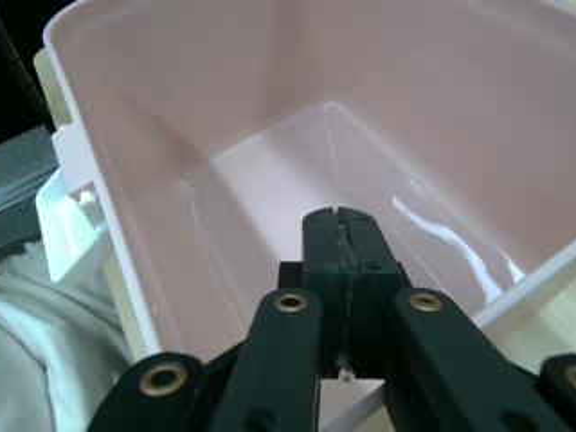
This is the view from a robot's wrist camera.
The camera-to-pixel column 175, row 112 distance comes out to 25.7cm.
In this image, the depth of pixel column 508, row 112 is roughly 17.9cm.
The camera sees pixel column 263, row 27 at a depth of 24.3cm.
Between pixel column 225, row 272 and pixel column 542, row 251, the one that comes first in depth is pixel column 542, row 251.
